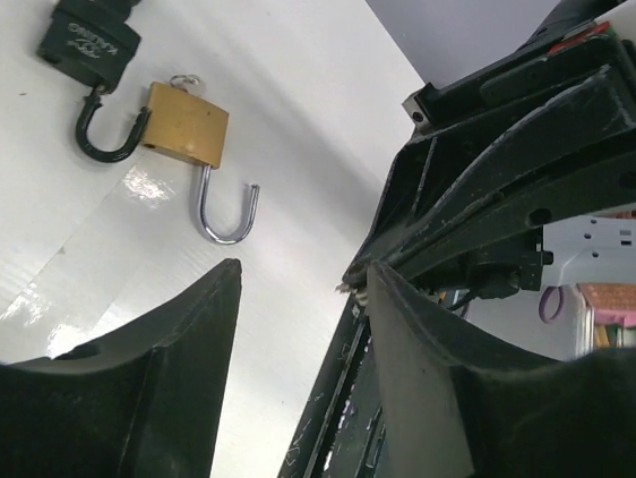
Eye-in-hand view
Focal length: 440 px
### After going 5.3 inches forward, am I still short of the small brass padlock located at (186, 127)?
yes

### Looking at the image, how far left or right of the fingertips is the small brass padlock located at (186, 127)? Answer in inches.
left 3.7 inches

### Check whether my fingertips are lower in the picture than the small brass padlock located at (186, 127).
yes

